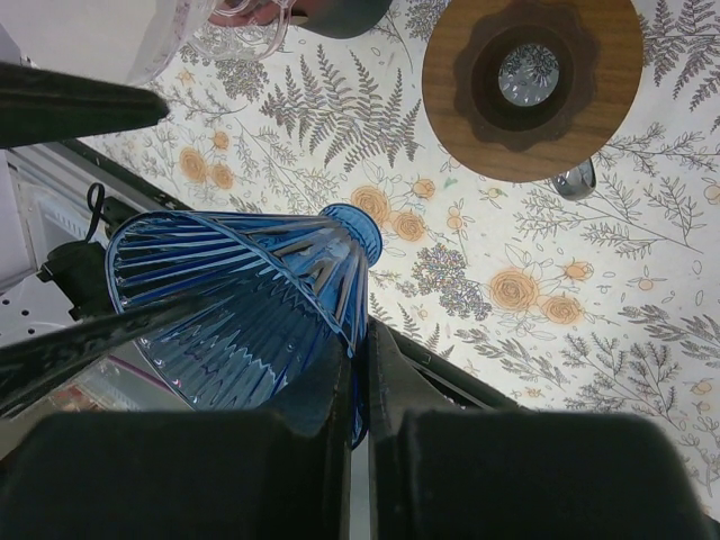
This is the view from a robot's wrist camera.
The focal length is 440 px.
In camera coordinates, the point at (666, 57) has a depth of 0.263 m.
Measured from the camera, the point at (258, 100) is 0.407 m away.
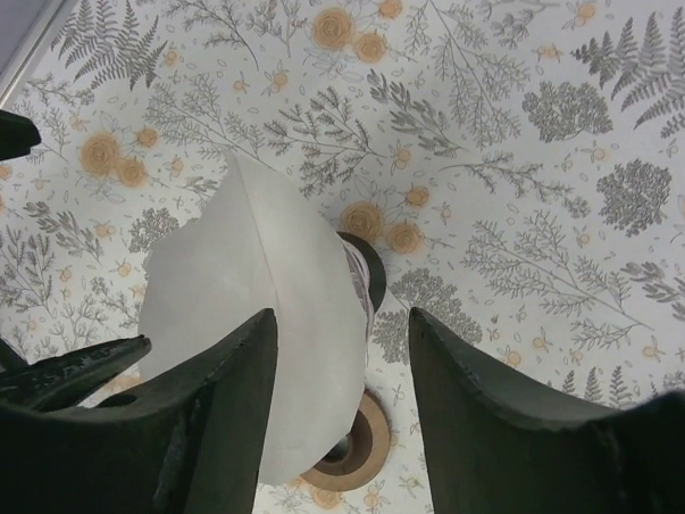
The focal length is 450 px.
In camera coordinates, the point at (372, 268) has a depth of 0.393 m.
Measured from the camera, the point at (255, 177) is 0.175 m away.
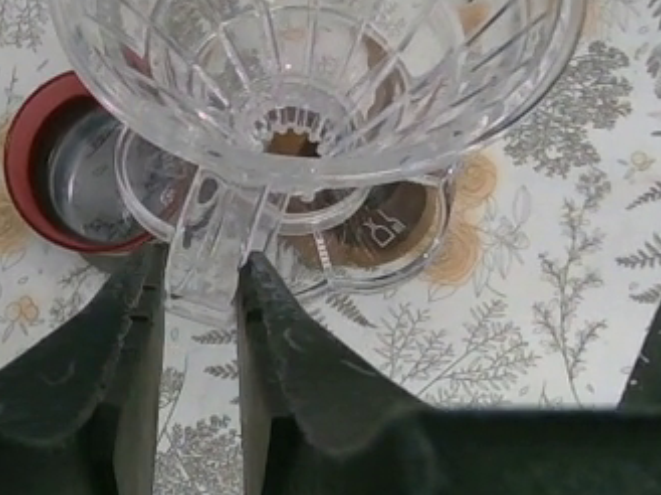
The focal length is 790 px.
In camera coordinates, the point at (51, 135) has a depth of 0.320 m.
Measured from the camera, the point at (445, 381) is 0.428 m away.
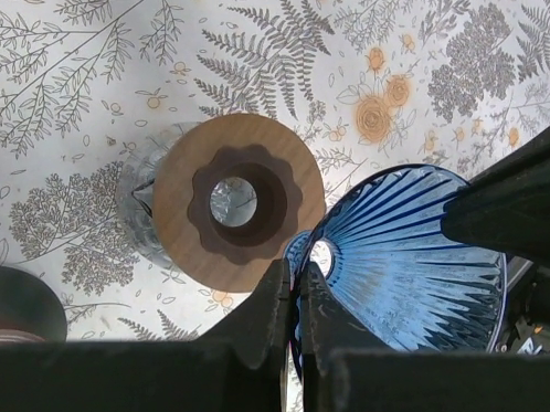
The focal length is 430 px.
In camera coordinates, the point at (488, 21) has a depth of 0.466 m.
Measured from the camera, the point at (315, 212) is 0.259 m away.
